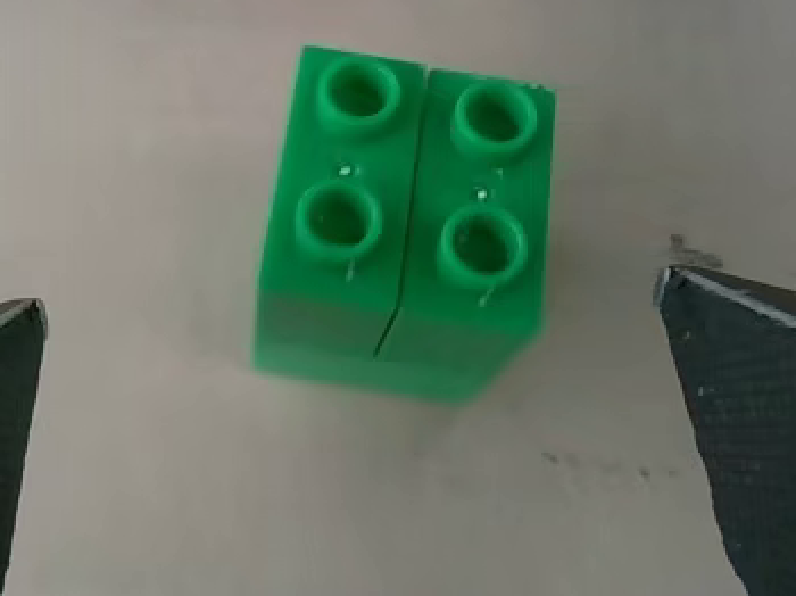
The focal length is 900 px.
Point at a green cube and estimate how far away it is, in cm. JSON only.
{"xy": [401, 224], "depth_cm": 10.3}
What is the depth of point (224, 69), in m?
0.14
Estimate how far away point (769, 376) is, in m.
0.08
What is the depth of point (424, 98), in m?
0.11
